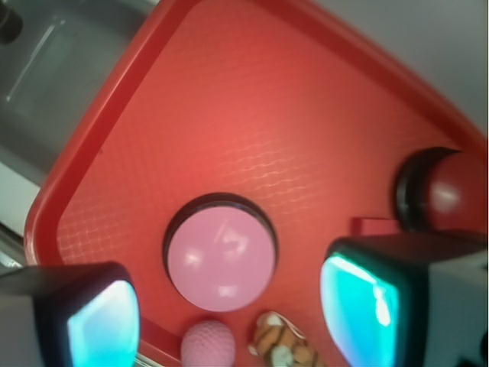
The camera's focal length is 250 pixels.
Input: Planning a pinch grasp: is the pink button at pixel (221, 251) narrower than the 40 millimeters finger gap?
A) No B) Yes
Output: A)
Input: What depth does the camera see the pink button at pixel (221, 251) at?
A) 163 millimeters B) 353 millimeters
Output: A)
